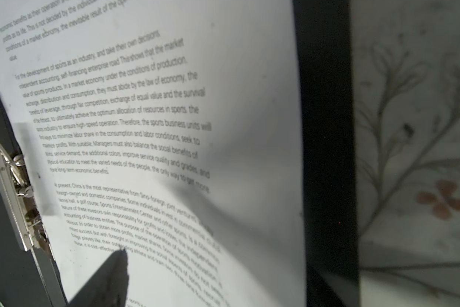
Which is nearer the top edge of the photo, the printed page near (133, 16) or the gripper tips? the printed page near (133, 16)
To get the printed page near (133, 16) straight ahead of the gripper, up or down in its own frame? up
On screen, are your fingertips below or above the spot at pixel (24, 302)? above
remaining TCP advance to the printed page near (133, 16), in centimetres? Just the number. 5
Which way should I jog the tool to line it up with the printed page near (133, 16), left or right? left
